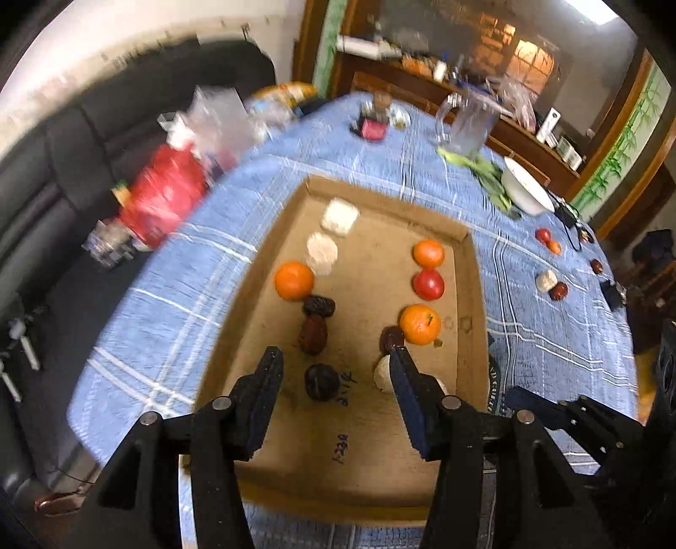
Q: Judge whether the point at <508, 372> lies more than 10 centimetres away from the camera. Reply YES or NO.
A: YES
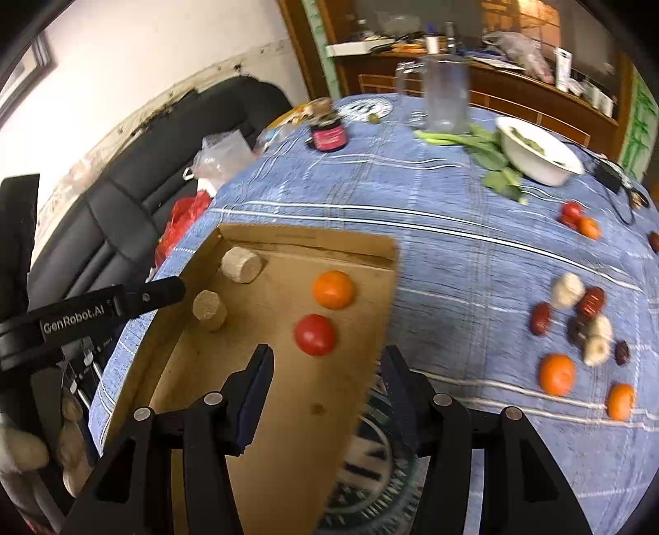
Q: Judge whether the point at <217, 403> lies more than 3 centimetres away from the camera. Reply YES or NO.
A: YES
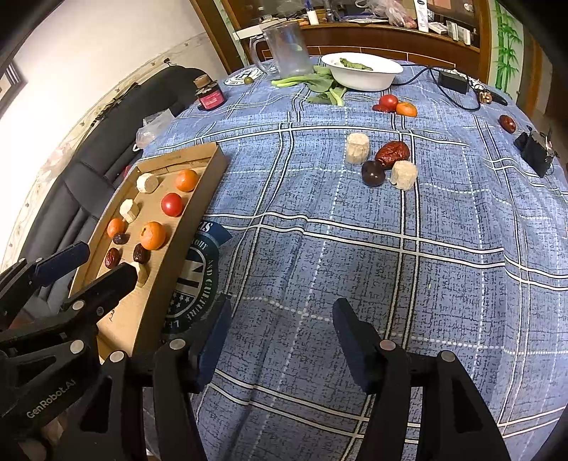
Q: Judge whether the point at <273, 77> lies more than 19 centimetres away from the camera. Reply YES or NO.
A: YES
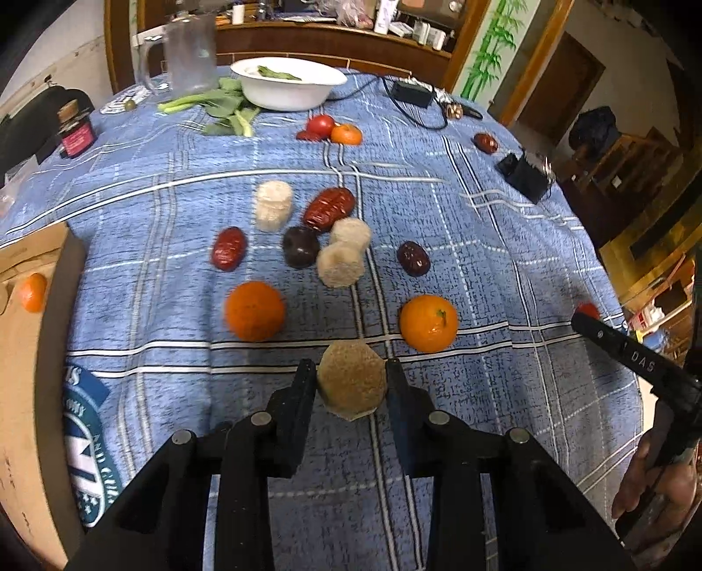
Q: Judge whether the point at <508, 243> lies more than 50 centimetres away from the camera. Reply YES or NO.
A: NO
